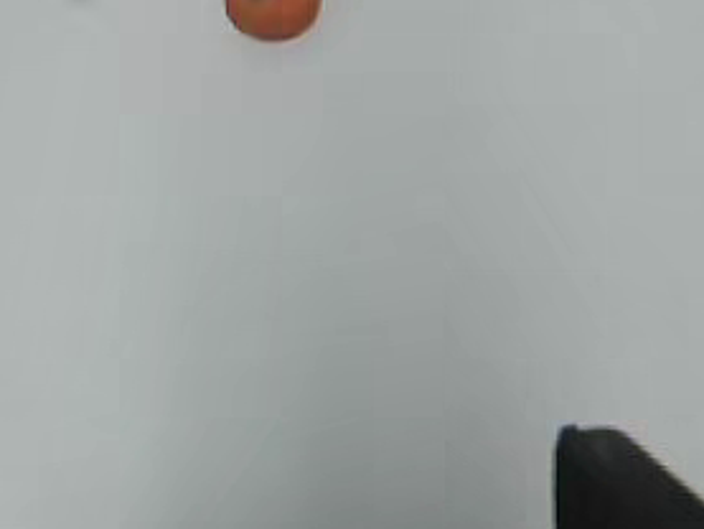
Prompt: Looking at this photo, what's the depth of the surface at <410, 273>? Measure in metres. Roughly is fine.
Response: 0.35 m or so.

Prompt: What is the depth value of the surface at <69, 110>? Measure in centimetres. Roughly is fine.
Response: I'd say 36 cm.

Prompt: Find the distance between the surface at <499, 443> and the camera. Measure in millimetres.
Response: 333 mm or so.

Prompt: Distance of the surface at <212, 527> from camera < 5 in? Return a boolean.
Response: false

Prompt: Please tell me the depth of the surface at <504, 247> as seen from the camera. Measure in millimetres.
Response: Estimated at 355 mm.

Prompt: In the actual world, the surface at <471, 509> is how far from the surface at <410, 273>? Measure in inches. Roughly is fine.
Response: My estimate is 3 in.

